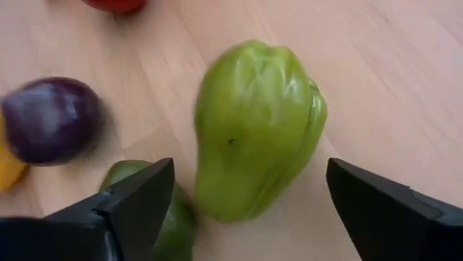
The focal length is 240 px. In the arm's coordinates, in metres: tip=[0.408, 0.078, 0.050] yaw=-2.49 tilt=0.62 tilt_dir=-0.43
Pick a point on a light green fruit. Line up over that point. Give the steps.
Light green fruit: at (257, 130)
Where the gripper would land: (258, 170)
Offset right in the picture ≈ 0.002 m
Offset up in the picture ≈ 0.019 m
Picture right, in the arm's axes = (cos(yaw), sin(yaw)) = (cos(-2.49), sin(-2.49)) = (-0.795, -0.606)
Picture up, in the arm's axes = (-sin(yaw), cos(yaw)) = (0.606, -0.795)
Move = offset right × picture right + offset up × picture up = 0.002 × (-0.795, -0.606) + 0.019 × (0.606, -0.795) = (0.010, -0.016) m
Goal = tip + move = (0.408, 0.078) + (0.010, -0.016) = (0.418, 0.062) m
Distance to move = √(0.010² + (-0.016)²) = 0.019 m
Lined up already (within 0.02 m)? 0.019 < 0.02, so yes
